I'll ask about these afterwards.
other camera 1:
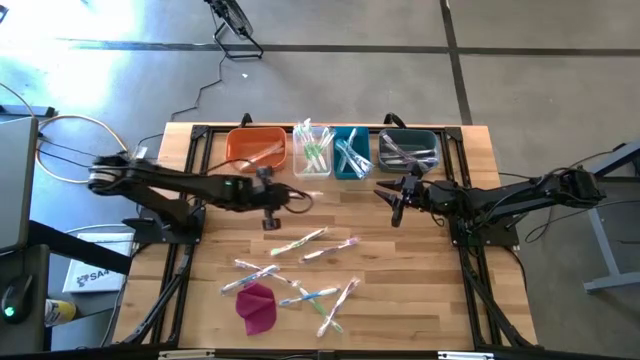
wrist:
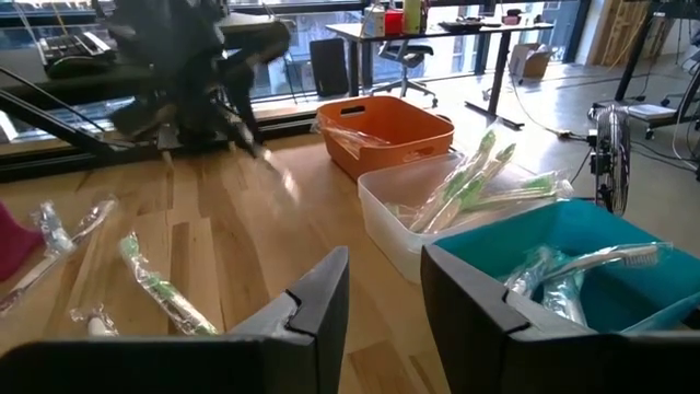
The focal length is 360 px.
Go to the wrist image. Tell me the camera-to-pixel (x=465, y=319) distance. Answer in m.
That's 0.073 metres.
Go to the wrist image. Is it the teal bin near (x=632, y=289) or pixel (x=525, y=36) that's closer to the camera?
The teal bin near (x=632, y=289) is closest.
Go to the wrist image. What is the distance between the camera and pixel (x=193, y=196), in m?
Somewhere near 0.486 metres.
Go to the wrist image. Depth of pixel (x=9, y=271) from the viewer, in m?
Roughly 0.353 metres.
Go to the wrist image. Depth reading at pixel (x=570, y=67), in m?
The depth is 4.813 metres.
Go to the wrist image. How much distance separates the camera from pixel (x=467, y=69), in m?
Roughly 3.998 metres.
